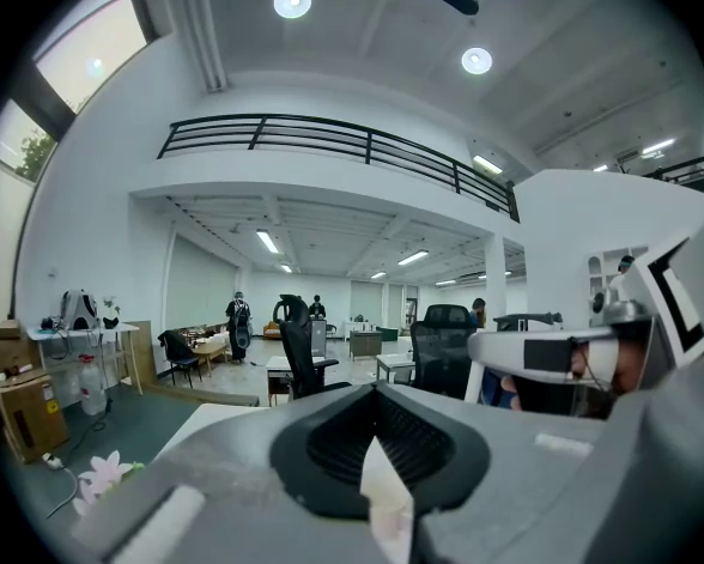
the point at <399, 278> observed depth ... 501 cm
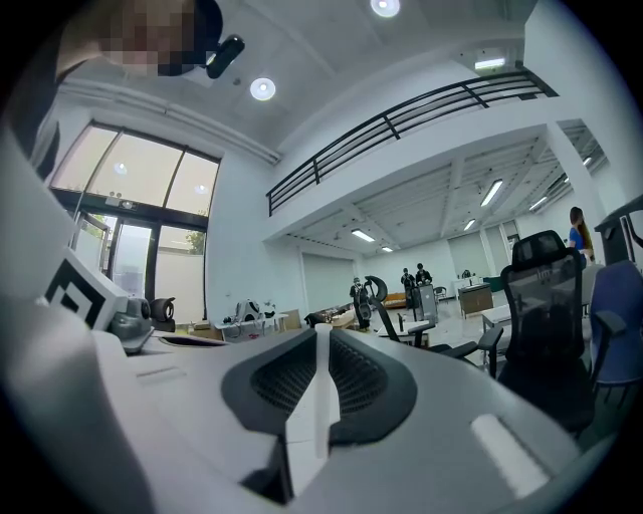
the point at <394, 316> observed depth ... 455 cm
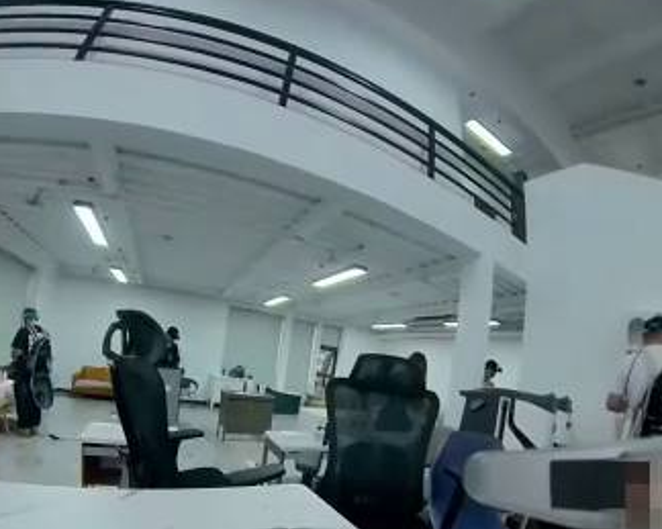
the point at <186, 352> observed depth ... 484 cm
